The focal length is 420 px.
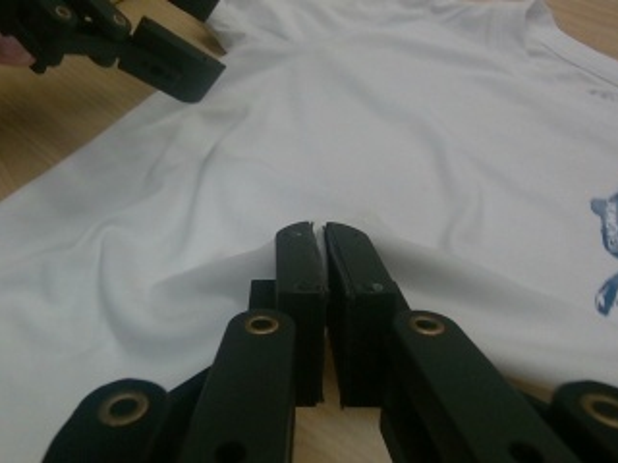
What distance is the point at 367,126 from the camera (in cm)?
23.2

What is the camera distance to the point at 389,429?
7.6cm

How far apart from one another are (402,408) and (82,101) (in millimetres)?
253

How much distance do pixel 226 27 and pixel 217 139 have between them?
11.0cm

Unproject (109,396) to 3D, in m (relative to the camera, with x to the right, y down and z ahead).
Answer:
(-0.027, 0.022, 0.055)

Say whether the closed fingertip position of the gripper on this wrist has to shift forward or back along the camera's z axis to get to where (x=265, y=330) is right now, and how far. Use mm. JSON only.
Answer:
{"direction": "back", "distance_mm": 42}

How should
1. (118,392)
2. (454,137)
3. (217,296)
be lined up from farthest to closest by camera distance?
(454,137) → (217,296) → (118,392)

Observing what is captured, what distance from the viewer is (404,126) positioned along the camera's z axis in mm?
232

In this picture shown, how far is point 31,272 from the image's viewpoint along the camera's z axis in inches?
6.93

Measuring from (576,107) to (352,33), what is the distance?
142 mm

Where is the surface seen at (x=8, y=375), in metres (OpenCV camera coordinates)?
(-0.114, 0.055, 0.151)

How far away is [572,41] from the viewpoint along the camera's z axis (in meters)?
0.281

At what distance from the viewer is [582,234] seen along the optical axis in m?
0.194

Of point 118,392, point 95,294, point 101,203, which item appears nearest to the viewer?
point 118,392

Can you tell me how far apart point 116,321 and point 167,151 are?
9.7 centimetres

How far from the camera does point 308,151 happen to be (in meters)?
0.221

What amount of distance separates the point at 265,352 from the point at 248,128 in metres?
0.184

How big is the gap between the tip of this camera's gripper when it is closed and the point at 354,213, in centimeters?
8.8

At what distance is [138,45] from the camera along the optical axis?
19.5cm

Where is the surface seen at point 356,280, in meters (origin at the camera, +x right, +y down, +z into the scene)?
(0.009, 0.009, 0.080)

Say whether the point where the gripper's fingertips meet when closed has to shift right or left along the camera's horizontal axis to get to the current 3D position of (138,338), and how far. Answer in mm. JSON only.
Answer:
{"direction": "left", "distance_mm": 66}

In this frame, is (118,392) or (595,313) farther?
(595,313)

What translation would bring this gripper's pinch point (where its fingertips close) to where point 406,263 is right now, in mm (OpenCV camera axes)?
(33, 5, 40)

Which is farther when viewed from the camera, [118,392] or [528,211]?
[528,211]

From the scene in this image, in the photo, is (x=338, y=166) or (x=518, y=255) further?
(x=338, y=166)

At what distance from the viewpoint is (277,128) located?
0.754 feet

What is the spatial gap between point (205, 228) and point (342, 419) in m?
0.100
